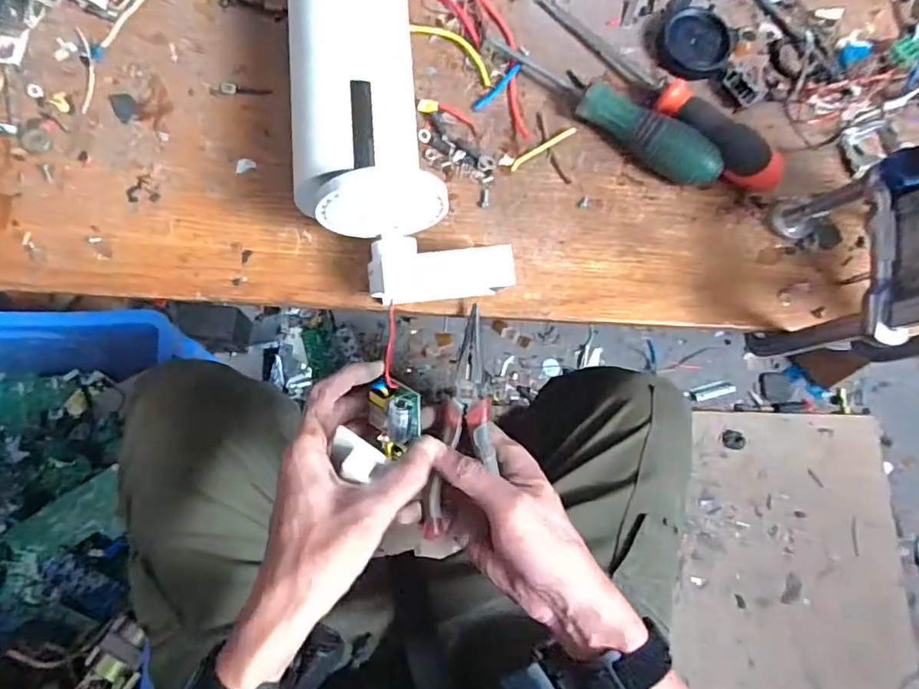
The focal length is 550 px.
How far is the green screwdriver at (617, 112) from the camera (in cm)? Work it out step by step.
Opposite edges: (484, 43), (722, 162)
True size across the line of sight: about 19.2 cm
Size in the image = sqrt((722 - 484)^2 + (162 - 43)^2) = 266 px
Depth = focal length * true size / size in the image = 550 * 19.2 / 266 = 39.7 cm
